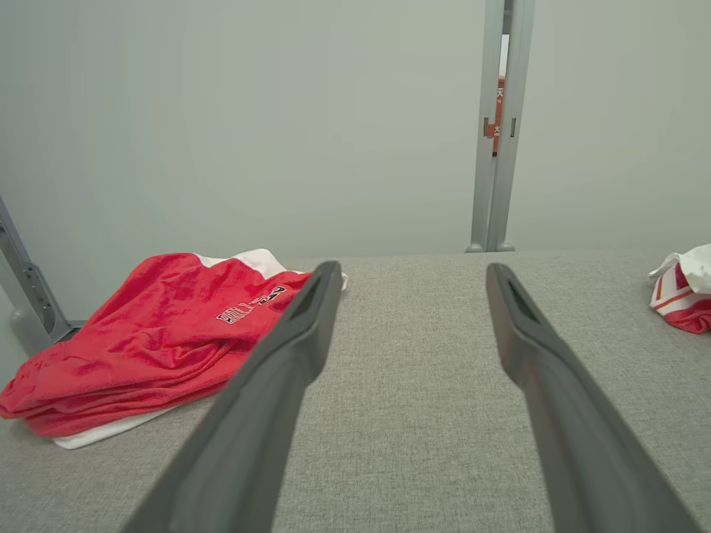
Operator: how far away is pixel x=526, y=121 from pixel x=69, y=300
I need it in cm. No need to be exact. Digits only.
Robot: 106
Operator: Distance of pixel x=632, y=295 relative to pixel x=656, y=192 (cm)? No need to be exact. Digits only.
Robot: 51
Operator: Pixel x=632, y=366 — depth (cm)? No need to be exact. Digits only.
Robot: 25
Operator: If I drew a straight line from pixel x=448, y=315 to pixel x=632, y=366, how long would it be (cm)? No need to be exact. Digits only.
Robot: 15
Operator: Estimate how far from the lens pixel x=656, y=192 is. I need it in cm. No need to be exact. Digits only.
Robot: 66
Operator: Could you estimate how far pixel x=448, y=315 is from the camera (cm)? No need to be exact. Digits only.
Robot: 33
